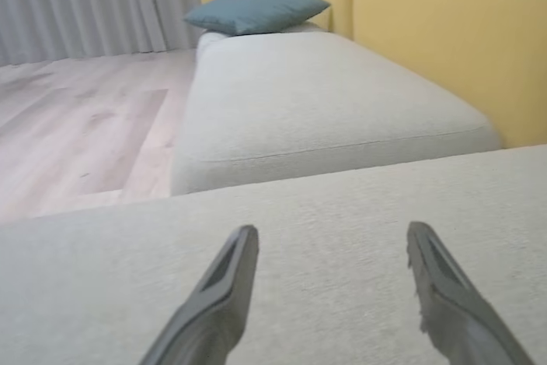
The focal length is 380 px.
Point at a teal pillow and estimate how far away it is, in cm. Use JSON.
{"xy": [256, 12], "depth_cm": 149.9}
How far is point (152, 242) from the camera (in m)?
0.318
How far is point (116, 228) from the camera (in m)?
0.345
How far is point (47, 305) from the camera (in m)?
0.259
